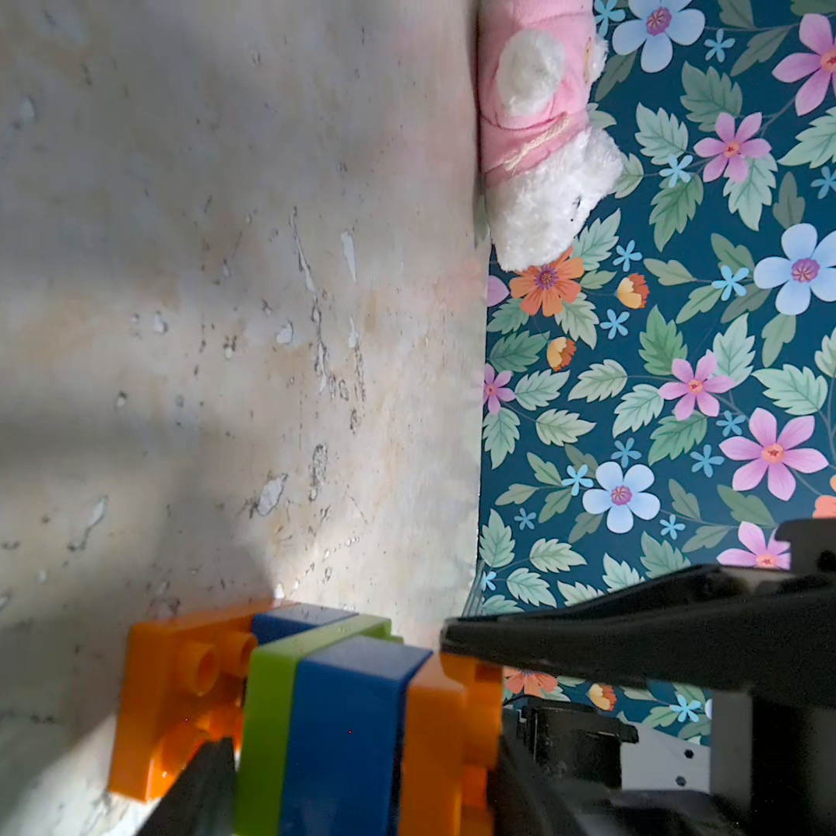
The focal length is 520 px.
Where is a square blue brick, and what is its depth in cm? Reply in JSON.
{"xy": [337, 831], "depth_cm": 9.2}
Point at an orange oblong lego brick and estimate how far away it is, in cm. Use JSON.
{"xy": [451, 731], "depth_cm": 8.8}
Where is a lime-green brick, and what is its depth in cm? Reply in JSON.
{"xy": [275, 659], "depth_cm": 9.7}
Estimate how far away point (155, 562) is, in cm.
11.1
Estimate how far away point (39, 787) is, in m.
0.089
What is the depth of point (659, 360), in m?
0.652
